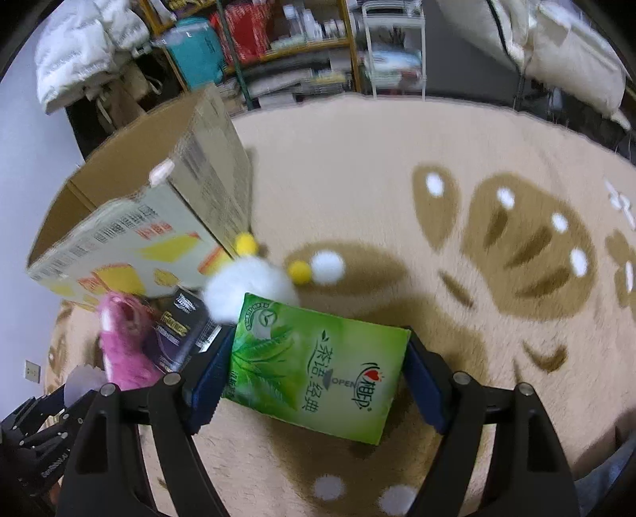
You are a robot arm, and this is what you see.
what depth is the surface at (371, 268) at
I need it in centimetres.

17.8 cm.

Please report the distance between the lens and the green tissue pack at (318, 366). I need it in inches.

3.6 in.

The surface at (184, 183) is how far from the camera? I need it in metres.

0.109 m.

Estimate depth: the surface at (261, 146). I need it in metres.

0.290 m.

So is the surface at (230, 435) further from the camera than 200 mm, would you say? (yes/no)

No.

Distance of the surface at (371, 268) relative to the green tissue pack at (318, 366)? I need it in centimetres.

10.2 cm.

